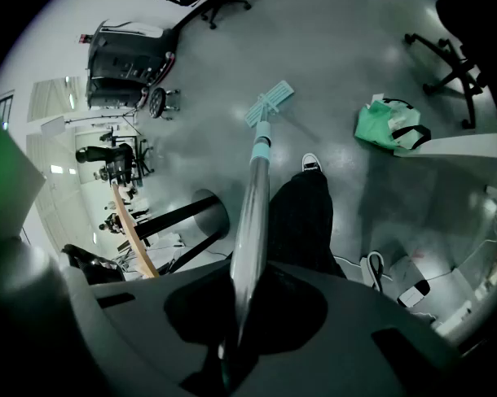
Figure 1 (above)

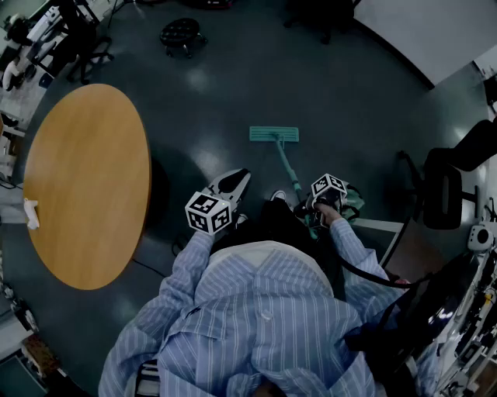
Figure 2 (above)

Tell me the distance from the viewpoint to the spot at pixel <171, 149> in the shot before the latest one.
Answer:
About 130 centimeters.
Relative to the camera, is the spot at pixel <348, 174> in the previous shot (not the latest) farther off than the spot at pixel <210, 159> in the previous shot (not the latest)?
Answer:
No.
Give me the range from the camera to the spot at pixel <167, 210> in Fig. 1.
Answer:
About 183 centimeters.
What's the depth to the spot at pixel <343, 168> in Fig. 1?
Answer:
About 56 centimeters.
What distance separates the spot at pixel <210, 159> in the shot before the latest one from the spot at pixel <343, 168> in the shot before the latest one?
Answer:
About 99 centimeters.
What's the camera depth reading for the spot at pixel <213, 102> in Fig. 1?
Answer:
About 84 centimeters.
